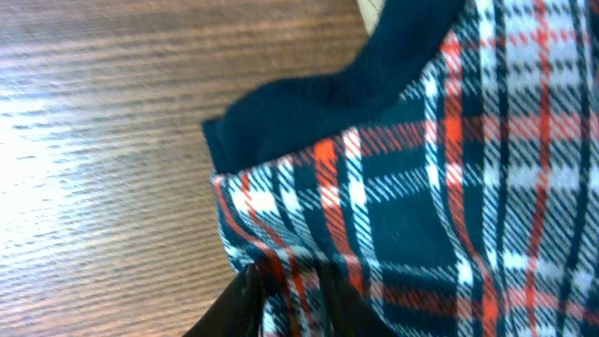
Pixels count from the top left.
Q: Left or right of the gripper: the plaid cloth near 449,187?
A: Right, I think.
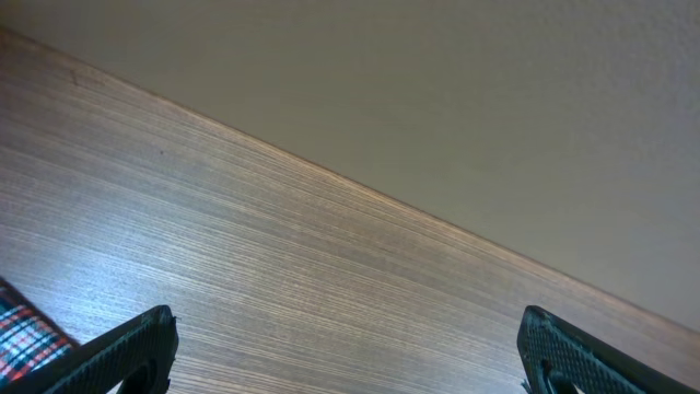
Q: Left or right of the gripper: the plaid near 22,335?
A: Left, I think.
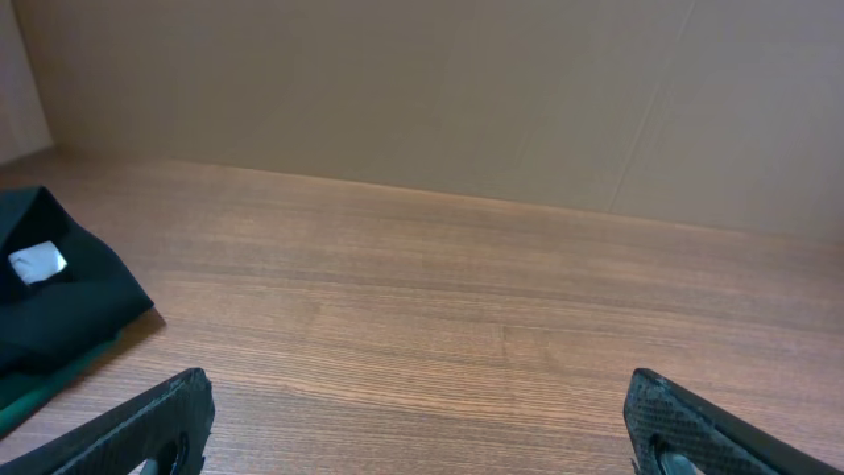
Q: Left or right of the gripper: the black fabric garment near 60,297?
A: Left, I think.
